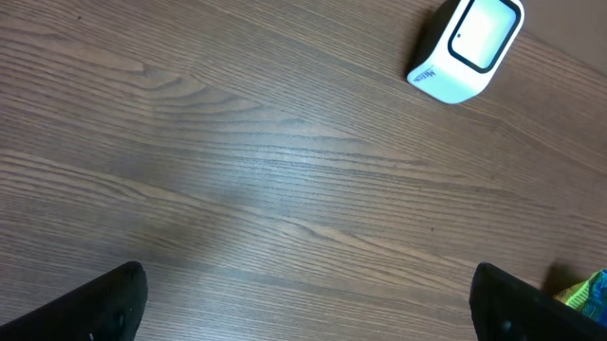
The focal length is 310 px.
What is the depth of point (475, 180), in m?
0.457
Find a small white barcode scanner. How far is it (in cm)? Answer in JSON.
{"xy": [472, 28], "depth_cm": 36.3}
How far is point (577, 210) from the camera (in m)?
0.519
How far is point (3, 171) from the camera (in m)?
0.292
